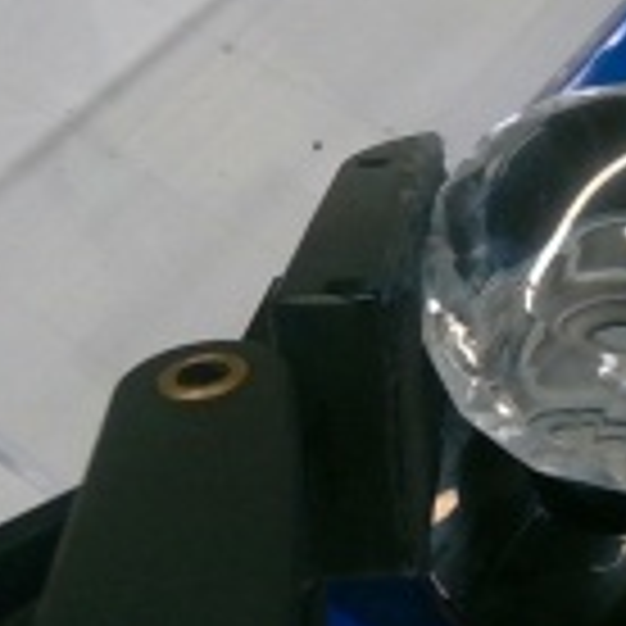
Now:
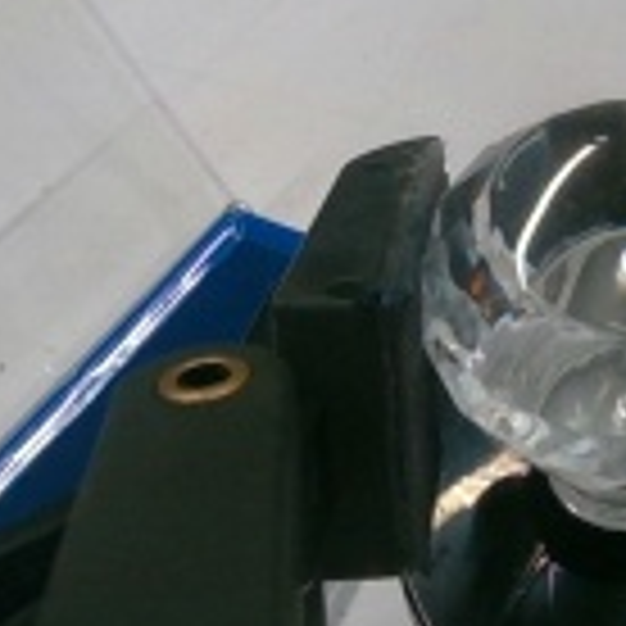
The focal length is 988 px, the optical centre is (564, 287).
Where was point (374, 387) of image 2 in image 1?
on the gripper
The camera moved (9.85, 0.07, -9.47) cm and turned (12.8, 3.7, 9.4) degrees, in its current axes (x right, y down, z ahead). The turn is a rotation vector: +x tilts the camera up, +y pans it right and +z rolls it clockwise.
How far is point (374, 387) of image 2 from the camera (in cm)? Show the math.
In image 1: it moves with the camera, so can't triangulate
Depth ≈ 8.0 cm
